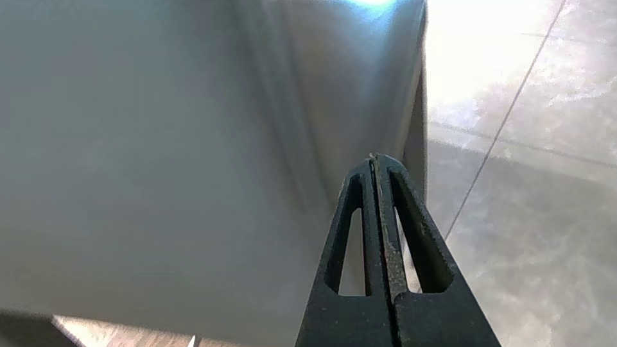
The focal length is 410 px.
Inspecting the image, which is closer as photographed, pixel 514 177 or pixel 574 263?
pixel 574 263

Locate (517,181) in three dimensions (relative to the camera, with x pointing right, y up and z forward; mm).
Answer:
(522, -19, 984)

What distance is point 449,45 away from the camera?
1.489m

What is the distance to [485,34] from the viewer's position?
150.1cm

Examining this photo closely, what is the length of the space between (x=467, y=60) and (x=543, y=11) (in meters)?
0.463

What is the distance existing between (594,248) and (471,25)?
1.054 meters

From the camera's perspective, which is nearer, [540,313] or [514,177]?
[540,313]

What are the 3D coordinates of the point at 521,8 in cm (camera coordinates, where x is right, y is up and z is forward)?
(85.3, 66.3, 159.5)

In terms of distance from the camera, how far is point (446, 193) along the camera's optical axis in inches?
39.32

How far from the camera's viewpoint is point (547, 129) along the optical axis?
1.091m

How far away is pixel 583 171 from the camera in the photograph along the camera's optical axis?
96.3 cm

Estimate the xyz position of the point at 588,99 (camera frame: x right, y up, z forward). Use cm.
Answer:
(82.1, 21.9, 114.3)

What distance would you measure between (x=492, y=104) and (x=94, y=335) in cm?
120.0

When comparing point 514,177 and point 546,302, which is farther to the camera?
point 514,177

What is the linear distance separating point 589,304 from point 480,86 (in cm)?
75.9

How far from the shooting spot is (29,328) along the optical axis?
0.421 m

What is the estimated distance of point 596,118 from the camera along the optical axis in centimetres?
108.3

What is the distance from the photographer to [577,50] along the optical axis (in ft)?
4.360

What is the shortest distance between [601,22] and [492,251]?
113.3 cm

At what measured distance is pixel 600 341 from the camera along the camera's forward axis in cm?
68.7

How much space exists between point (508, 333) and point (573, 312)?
5.24 inches
